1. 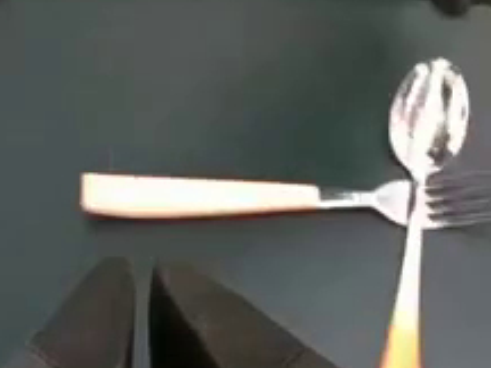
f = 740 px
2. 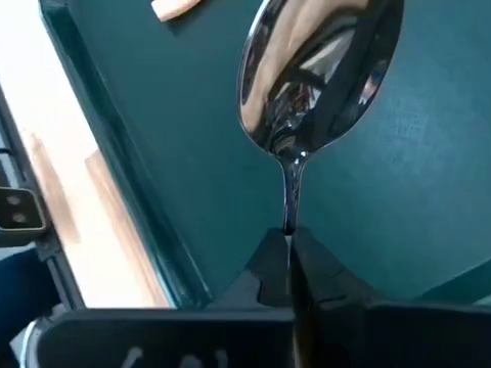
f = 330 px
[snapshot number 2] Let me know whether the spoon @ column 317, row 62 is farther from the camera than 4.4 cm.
Yes.
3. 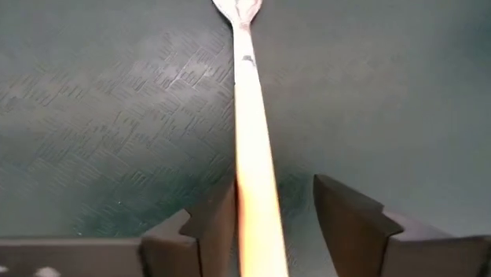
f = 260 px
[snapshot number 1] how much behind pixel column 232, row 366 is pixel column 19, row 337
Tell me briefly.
Just about 25.7 cm.
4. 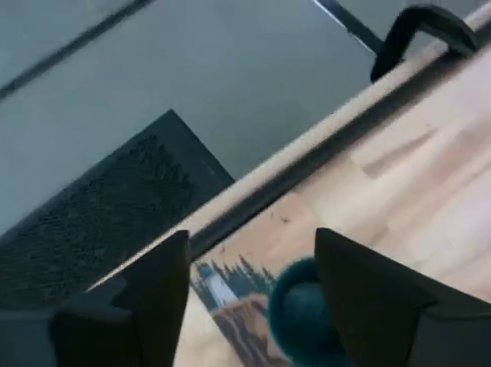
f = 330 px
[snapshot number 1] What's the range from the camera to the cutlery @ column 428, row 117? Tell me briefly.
39.7 cm.
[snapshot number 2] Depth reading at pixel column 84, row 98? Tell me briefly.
It's roughly 30.2 cm from the lens.
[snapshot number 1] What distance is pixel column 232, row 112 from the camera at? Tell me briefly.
About 39.0 cm.
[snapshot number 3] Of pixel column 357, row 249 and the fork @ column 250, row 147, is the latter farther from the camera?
Yes.
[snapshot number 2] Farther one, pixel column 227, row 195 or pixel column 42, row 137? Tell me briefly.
Pixel column 42, row 137 is the more distant one.
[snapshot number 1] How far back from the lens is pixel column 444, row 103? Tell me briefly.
The depth is 40.1 cm.
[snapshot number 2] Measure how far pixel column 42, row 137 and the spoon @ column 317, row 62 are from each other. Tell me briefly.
That's roughly 31.6 cm.
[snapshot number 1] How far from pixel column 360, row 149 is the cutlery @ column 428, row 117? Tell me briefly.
Somewhere around 3.9 cm.
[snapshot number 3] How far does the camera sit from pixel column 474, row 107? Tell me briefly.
It's roughly 13.2 cm from the lens.
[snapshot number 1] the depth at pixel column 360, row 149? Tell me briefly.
Depth: 38.7 cm.
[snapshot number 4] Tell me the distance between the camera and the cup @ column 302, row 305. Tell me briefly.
Looks like 24.2 cm.
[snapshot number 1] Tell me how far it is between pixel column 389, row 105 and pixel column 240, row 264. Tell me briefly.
Roughly 11.6 cm in a straight line.
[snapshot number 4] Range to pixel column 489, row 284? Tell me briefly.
Around 34.0 cm.
